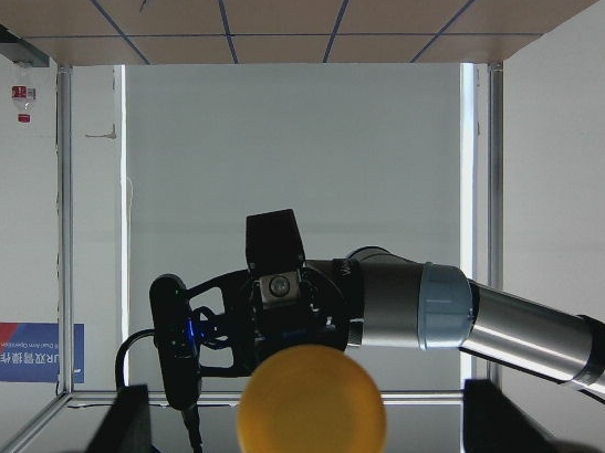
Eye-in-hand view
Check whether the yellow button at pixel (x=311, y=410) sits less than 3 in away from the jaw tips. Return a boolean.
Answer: True
